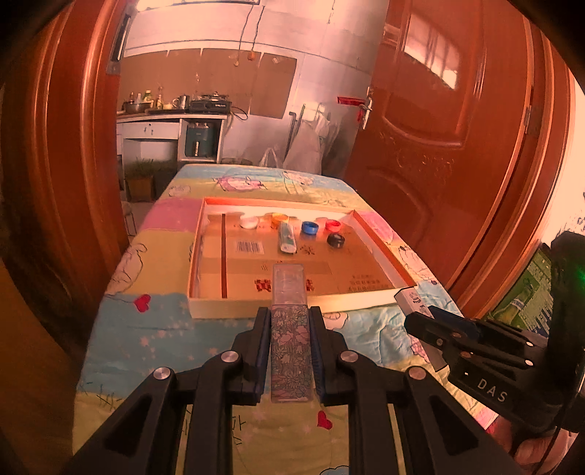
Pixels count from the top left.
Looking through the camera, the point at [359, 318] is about 262mm away.
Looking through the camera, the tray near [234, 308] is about 216mm away.
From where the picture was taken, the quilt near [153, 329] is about 188mm away.
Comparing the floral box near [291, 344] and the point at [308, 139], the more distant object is the point at [308, 139].
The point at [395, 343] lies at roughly 238mm from the camera.
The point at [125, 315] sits 188mm from the camera.
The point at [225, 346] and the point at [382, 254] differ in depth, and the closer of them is the point at [225, 346].
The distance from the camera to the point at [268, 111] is 1797mm.
